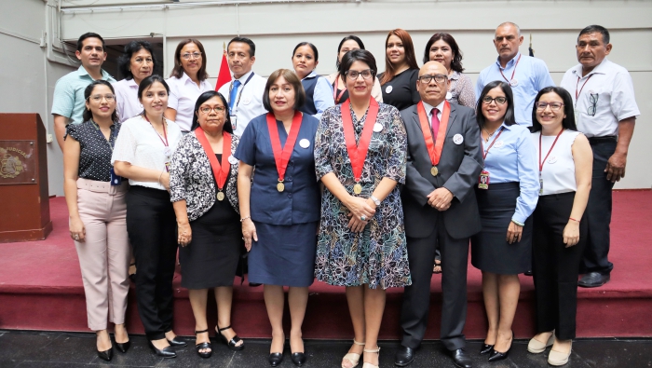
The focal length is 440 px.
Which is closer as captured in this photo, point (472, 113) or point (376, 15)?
point (472, 113)

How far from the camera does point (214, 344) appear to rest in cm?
288

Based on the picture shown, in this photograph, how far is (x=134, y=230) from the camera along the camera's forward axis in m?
2.62

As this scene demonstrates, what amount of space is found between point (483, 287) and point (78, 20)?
729 centimetres

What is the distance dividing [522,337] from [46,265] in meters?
3.62

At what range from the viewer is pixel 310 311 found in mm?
2961

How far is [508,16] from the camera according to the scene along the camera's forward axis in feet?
21.4

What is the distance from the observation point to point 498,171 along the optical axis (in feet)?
8.30

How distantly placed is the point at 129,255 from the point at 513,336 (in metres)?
2.53

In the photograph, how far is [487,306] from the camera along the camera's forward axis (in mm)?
2746

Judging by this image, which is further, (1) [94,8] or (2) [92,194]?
(1) [94,8]

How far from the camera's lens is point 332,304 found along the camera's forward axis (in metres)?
2.95

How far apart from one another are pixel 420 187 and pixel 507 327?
3.48 ft

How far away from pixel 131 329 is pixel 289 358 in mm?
1172

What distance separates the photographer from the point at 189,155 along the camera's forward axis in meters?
2.53

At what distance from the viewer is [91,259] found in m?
2.67

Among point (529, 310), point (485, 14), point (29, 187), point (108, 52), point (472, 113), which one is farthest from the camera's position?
point (108, 52)

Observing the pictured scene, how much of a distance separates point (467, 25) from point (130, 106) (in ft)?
16.8

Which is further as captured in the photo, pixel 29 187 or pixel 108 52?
pixel 108 52

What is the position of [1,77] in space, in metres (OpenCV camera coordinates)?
(-4.37, -1.43, 5.99)

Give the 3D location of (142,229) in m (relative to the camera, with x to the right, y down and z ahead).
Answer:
(-1.08, 0.27, 2.62)

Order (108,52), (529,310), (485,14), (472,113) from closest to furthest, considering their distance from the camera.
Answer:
(472,113), (529,310), (485,14), (108,52)

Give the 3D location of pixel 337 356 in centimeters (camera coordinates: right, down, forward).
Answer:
(7, 106, 272)
